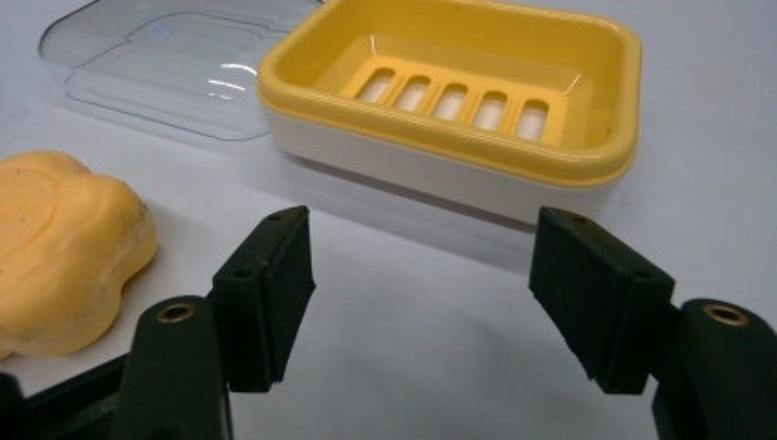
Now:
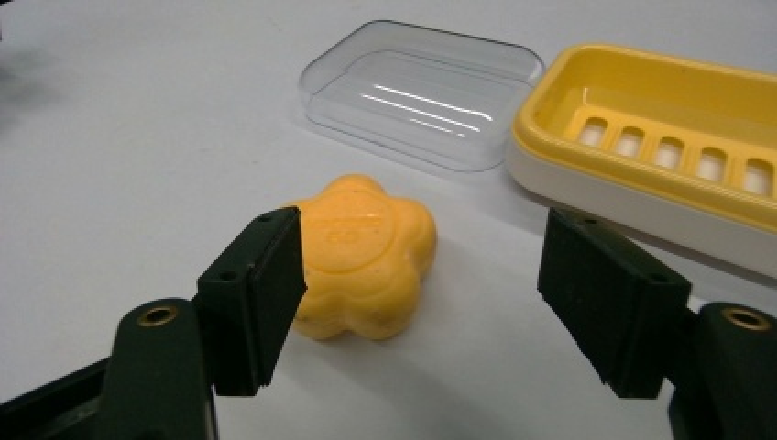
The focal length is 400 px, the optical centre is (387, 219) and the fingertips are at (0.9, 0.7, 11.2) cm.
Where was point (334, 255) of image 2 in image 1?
out of view
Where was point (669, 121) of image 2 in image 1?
[455, 66]
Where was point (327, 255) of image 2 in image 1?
out of view
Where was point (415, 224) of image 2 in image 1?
[86, 206]
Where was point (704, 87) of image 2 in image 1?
[480, 25]
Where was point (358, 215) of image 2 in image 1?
[5, 201]
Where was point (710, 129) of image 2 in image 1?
[492, 71]
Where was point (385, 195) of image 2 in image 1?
[72, 173]
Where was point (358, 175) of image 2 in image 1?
[44, 151]
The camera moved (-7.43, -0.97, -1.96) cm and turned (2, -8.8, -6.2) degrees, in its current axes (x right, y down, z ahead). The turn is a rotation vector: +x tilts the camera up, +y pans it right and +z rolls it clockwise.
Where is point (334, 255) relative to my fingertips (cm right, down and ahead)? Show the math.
Same point in image 1: out of view, so can't triangulate
Estimated depth ≈ 13.1 cm
Right of the camera = (x - centre x) · depth / focal length = (334 - 387) · 13.1 / 400 = -1.7 cm
Down from the camera = (y - centre y) · depth / focal length = (255 - 219) · 13.1 / 400 = 1.2 cm
From the fingertips = (right, down, depth) - fingertips = (-1.7, 1.2, 13.1) - (0.9, 0.7, 11.2) = (-2.6, 0.5, 1.9) cm
Between the fingers? no
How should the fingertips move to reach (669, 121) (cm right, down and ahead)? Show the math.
Same point in image 1: (455, 66)
Lens distortion: small
Without the rotation = (455, 66) rotated by (-2, 8.8, 6.2) degrees = (535, 88)
Parallax in x = 535 - 669 = -134 px
Pixels from centre = 535 - 387 = 148 px
Depth = (focal length · move right - pixels from centre · move ahead) / parallax = (400 · (-7.43) - 148 · (-1.96)) / (-134) = (-2972 - (-290.08)) / (-134) = -2681.92 / (-134) = 20.0 cm
Right of the camera ≈ 14.3 cm
Down from the camera ≈ -4.9 cm
From the fingertips = (right, down, depth) - fingertips = (14.3, -4.9, 20.0) - (0.9, 0.7, 11.2) = (13.4, -5.6, 8.8) cm
Between the fingers? no
